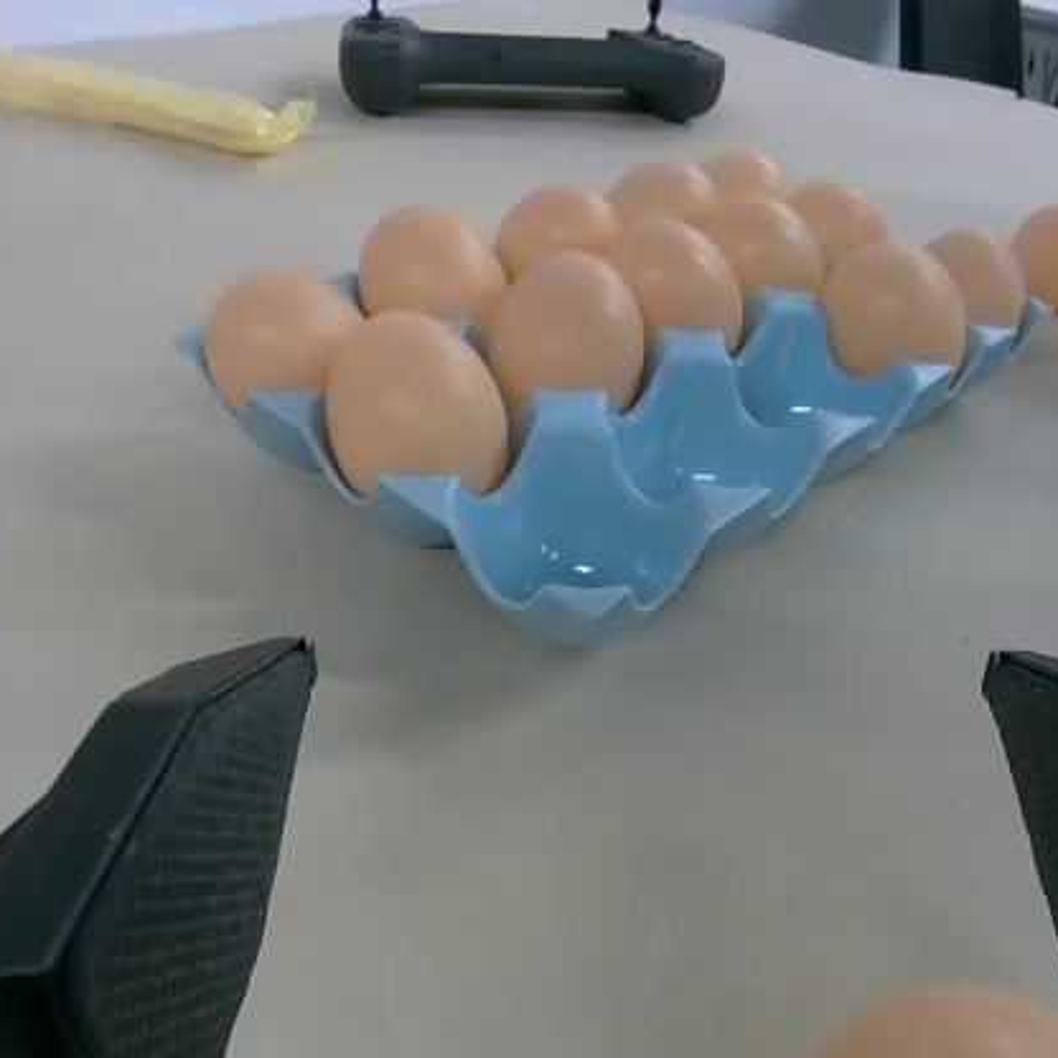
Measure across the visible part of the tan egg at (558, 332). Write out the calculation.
Actual size ≈ 3.4 cm
Opposite edges: (491, 334), (641, 330)
Size in pixels = √((641 − 491)² + (334 − 330)²) = 150 px
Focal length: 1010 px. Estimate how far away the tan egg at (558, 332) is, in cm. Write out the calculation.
Depth = focal length × actual size / size in pixels = 1010 × 3.4 / 150 = 22.9 cm
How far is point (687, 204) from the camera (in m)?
0.285
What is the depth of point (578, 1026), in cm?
14.0
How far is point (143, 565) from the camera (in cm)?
22.1
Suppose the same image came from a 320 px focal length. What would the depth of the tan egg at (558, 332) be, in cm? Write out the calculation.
Depth = focal length × actual size / size in pixels = 320 × 3.4 / 150 = 7.3 cm
